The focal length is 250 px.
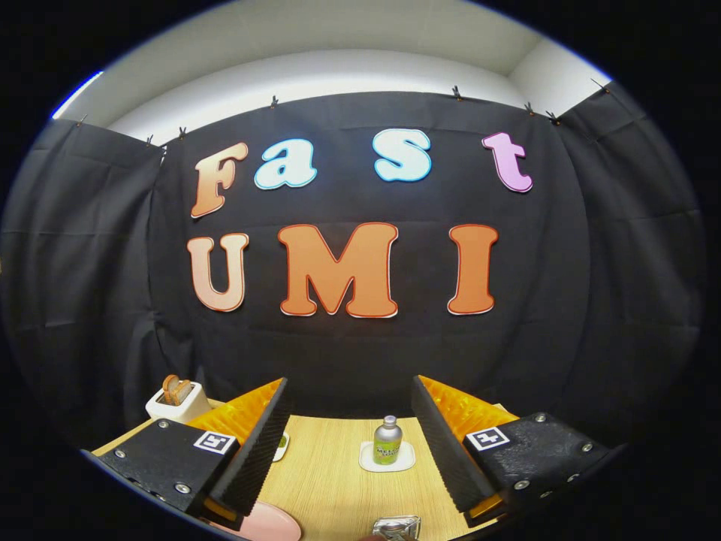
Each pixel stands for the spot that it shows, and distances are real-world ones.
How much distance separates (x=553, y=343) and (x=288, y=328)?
0.97 m

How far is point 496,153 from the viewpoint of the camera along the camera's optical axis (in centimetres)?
68.0

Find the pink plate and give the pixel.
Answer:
[271,524]

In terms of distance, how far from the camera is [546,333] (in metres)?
0.68

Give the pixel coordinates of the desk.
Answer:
[330,481]

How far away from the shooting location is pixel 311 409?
76.5 centimetres

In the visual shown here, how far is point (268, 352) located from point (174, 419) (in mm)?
448

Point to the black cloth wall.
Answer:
(615,263)

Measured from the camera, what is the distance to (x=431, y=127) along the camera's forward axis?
0.70 metres

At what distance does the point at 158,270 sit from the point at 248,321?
524mm

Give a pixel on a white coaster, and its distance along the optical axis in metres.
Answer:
[407,461], 0.418 metres

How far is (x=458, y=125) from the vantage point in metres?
0.69

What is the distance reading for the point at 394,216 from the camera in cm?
71.3

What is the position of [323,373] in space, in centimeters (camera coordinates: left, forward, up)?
(12.3, 75.2, -39.6)

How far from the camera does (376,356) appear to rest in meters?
0.73

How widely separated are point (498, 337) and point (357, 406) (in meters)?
0.56

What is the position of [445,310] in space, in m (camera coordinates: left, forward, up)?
(-0.261, 0.712, -0.138)

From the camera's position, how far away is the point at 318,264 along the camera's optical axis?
2.403ft

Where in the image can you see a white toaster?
(183, 410)
